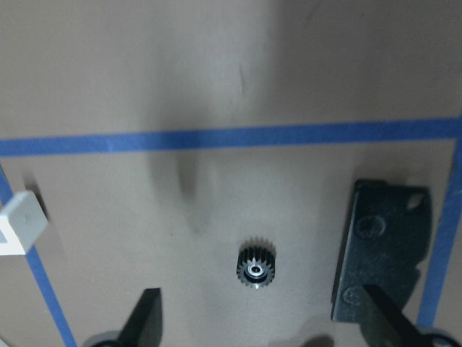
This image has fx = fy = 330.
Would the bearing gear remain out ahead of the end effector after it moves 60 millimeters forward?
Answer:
nope
